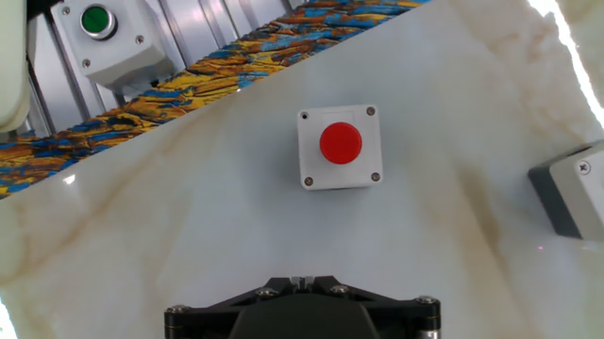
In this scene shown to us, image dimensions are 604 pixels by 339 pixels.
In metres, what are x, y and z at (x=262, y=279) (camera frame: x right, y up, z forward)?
(-0.044, -0.106, 0.434)

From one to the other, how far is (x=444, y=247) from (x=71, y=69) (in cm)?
43.4

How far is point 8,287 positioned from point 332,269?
337mm

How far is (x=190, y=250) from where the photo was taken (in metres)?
0.438

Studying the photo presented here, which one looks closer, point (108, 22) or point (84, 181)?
point (108, 22)

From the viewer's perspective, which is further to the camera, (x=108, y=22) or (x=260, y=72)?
(x=260, y=72)

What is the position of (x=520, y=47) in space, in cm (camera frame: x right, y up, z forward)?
(22.1, 13.3, 44.2)

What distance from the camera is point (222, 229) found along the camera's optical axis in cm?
43.9

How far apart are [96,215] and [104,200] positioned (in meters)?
0.017

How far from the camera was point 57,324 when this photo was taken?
43.7 cm

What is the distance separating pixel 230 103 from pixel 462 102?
0.241 metres

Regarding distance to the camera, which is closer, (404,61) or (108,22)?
(108,22)

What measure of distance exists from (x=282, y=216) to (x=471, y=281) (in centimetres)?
20.0

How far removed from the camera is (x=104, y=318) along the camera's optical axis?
0.436 metres

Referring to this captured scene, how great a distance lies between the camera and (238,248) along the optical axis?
437 mm

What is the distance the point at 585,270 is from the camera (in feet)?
1.394

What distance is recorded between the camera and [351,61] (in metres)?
0.447

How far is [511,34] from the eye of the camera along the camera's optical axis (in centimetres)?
44.3

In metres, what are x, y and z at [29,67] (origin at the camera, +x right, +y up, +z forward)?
(-0.302, 0.119, 0.467)

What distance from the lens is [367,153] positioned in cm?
37.1

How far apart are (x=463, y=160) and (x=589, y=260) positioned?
0.158 m
